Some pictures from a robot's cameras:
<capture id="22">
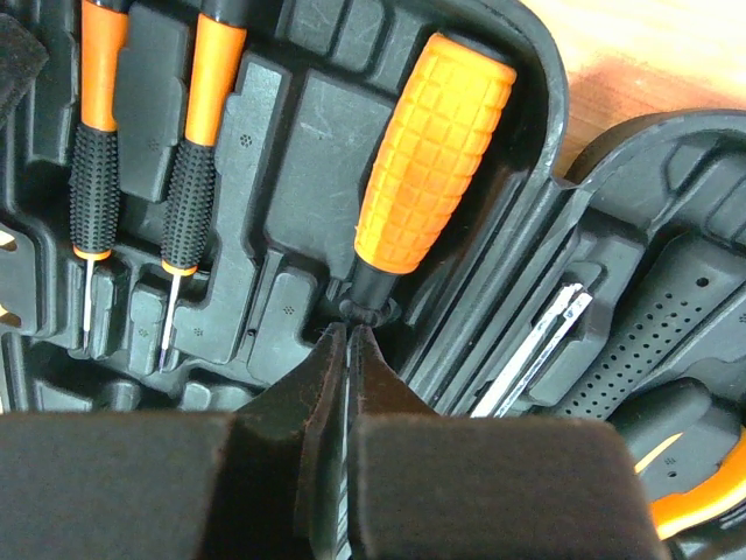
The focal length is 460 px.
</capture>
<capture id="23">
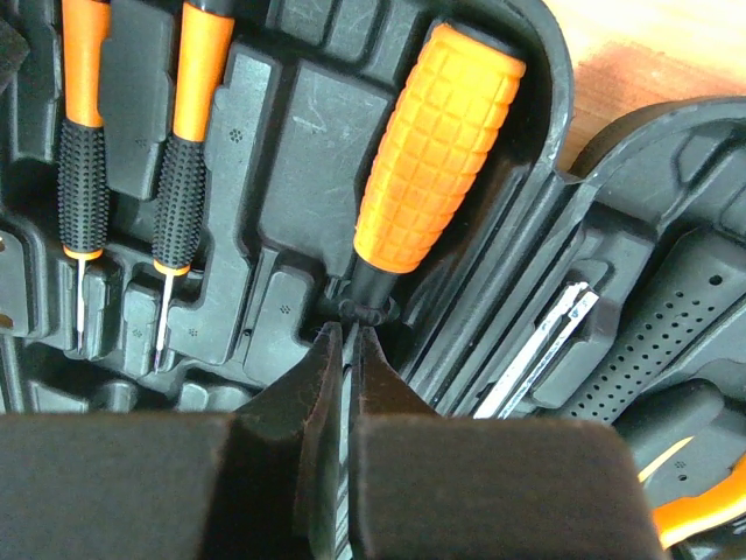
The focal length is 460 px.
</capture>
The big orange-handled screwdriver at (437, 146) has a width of 24 mm.
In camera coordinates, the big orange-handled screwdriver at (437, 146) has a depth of 101 mm.
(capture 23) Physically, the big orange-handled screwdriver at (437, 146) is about 78 mm in length.
